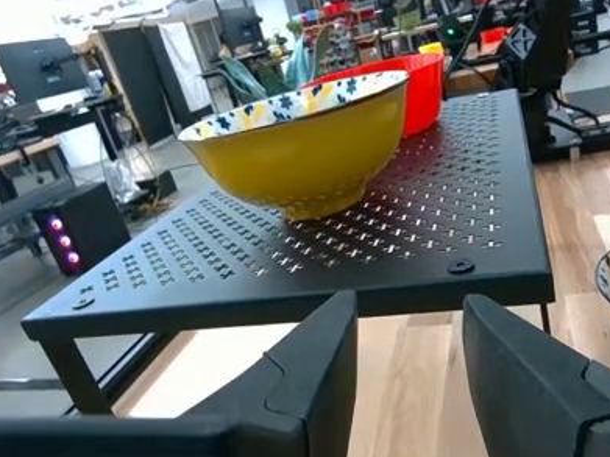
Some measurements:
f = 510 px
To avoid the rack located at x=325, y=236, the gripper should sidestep right.
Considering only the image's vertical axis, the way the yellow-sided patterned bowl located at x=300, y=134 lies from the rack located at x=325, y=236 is up.
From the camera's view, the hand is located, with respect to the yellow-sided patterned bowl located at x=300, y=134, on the right.
